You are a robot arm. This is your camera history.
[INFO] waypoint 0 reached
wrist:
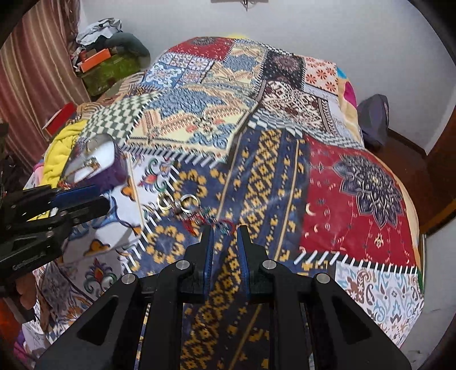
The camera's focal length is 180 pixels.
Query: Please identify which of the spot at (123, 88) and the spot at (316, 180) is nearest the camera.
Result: spot at (316, 180)
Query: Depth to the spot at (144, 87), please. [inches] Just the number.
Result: 17.9
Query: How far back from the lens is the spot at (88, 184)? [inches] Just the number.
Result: 7.0
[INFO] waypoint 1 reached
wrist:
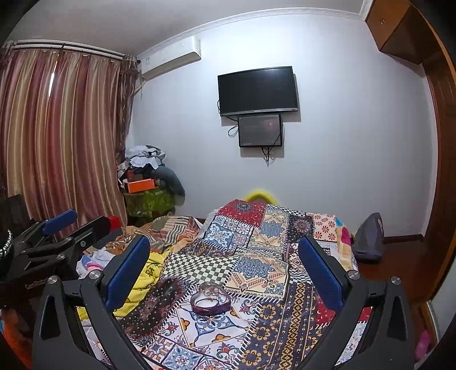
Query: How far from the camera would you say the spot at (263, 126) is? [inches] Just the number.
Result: 57.3
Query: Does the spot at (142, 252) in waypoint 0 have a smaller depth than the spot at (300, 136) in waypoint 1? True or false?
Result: true
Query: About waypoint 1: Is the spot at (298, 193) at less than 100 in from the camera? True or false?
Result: true
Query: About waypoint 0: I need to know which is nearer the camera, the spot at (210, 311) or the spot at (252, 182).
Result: spot at (210, 311)
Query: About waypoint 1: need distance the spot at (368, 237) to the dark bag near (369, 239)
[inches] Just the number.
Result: 1.2
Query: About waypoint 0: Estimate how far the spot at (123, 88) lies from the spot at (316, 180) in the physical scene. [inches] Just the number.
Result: 45.5
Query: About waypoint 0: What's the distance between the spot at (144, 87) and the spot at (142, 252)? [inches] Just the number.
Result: 20.2
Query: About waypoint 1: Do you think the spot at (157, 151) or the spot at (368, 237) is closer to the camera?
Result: spot at (368, 237)
